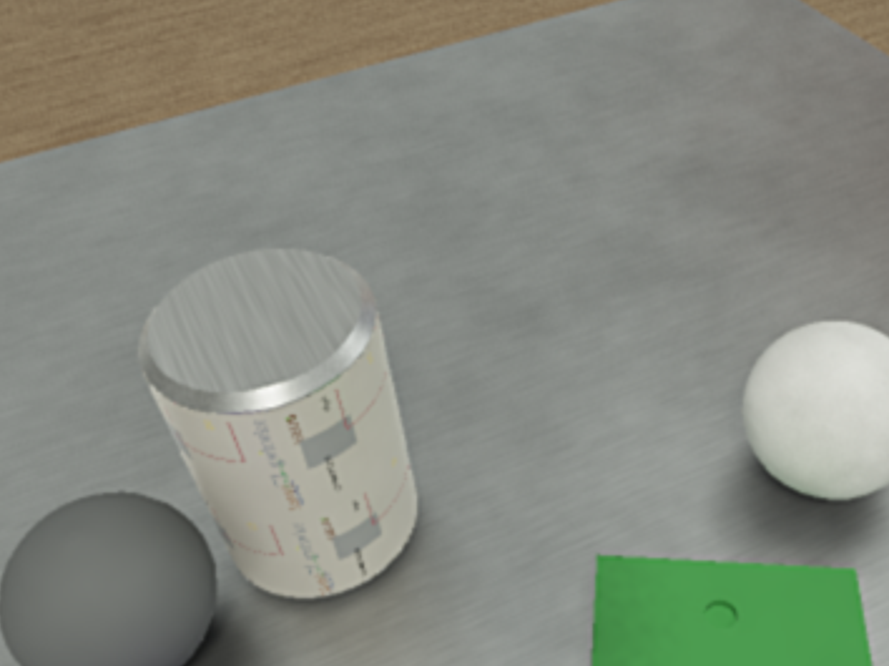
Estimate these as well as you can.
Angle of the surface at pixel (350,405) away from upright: 0°
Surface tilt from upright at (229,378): 90°
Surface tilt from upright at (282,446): 0°
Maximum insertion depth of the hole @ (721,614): 0.4 cm
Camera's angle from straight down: 47°
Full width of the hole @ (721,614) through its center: 1.1 cm
